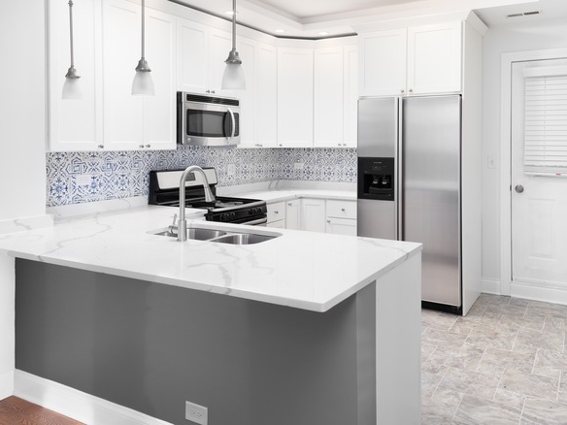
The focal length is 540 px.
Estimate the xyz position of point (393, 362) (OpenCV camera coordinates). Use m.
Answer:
(0.46, 0.63, 2.27)

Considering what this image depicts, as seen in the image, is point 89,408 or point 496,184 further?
point 496,184

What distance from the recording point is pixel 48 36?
10.3 feet

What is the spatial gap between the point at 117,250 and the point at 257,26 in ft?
10.2

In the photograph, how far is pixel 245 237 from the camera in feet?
9.84

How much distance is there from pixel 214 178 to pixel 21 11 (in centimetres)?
218

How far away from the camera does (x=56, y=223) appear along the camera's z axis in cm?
337

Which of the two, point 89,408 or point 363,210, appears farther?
point 363,210

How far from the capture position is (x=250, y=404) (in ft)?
7.30

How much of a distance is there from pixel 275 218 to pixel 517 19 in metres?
2.68

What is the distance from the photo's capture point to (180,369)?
2411 mm

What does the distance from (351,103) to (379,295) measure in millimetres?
3271

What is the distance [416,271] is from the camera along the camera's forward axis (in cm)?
249

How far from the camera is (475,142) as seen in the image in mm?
4648

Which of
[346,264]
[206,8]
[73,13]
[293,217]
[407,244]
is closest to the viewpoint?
[346,264]

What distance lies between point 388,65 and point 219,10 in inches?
57.3

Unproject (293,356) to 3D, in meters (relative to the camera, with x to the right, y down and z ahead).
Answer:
(0.04, 0.56, 2.10)

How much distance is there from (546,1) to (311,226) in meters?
2.71

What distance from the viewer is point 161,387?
2478 millimetres

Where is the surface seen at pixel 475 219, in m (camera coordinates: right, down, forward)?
(1.69, 0.06, 4.71)

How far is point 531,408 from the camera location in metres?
2.79

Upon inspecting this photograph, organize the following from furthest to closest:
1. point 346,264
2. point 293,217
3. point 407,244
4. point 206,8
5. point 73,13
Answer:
point 293,217 → point 206,8 → point 73,13 → point 407,244 → point 346,264
